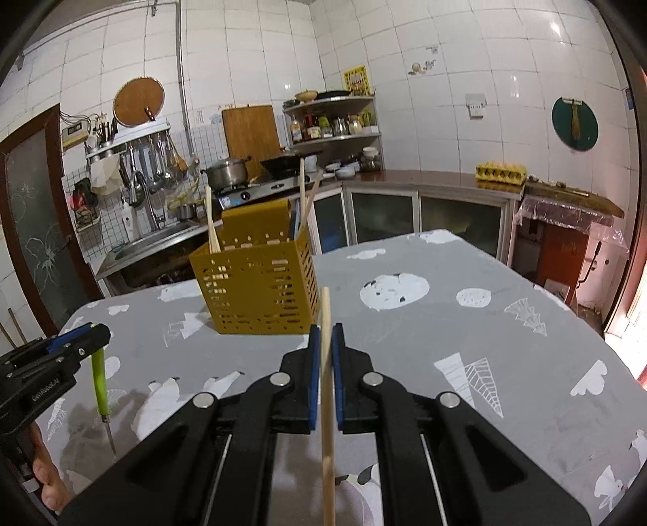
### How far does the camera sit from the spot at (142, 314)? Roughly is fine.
About 16 in.

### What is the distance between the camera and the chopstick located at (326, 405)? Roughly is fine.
About 4 in.

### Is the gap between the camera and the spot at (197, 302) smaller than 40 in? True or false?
True.

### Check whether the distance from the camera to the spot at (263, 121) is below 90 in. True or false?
True.

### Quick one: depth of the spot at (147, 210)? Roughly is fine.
About 50 in.

